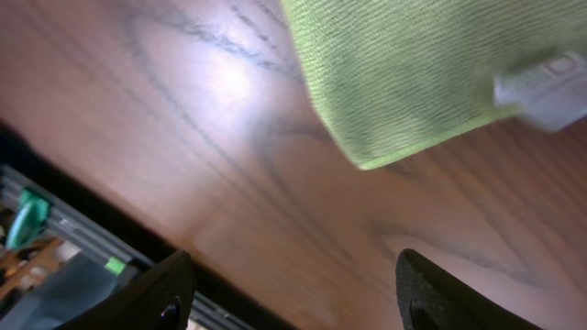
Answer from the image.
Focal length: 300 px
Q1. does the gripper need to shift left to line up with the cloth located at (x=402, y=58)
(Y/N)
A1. N

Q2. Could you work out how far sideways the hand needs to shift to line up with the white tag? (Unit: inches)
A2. 4.2 in to the right

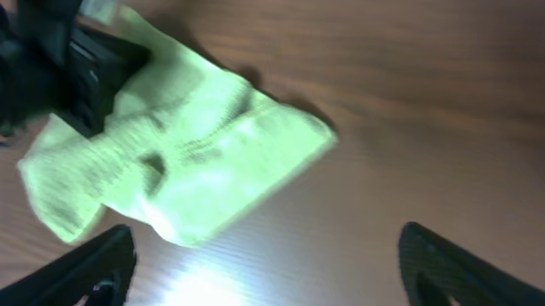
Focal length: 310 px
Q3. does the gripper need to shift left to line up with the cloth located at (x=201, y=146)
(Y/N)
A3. Y

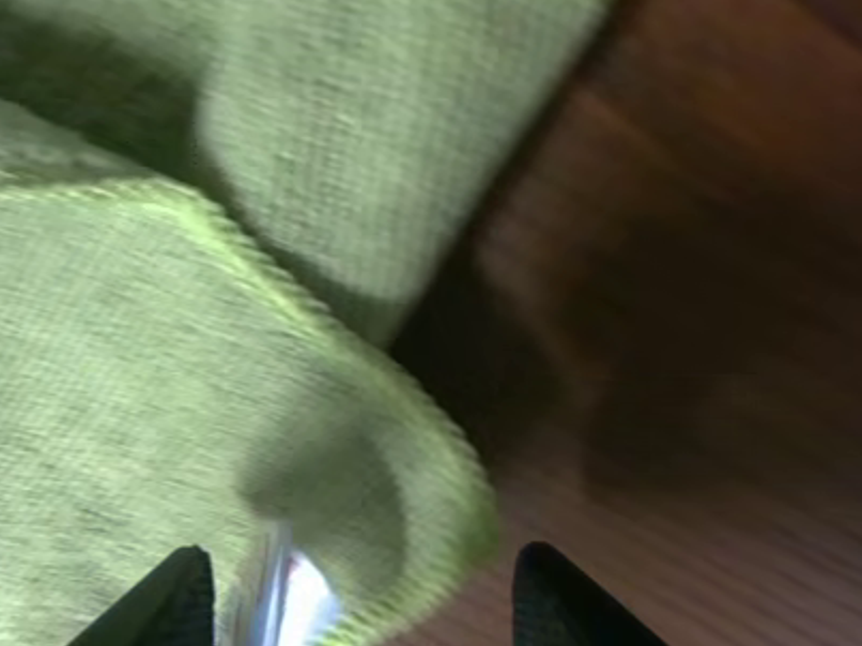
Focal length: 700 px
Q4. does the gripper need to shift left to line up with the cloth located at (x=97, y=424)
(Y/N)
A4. Y

